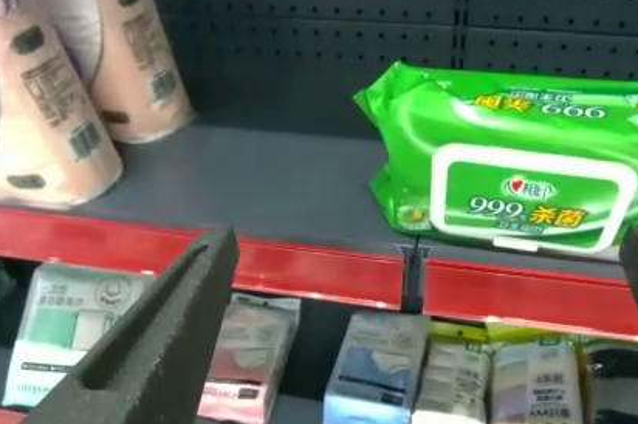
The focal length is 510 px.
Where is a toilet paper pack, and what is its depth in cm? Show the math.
Location: (369, 396)
Edge pixels: (335, 364), (417, 380)
Span in the image = sqrt((417 - 335)**2 + (380 - 364)**2) = 84 px
Physical span ~ 11.5 cm
Distance from the camera = focal length * physical span / span in the image = 510 * 11.5 / 84 = 69.8 cm
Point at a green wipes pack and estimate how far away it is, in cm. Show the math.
Location: (538, 160)
Edge pixels: (543, 249), (557, 79)
Span in the image = sqrt((557 - 543)**2 + (249 - 79)**2) = 171 px
Physical span ~ 10.5 cm
Distance from the camera = focal length * physical span / span in the image = 510 * 10.5 / 171 = 31.3 cm
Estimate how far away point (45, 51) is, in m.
0.344
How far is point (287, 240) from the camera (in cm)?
36.9
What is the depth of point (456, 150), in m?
0.293
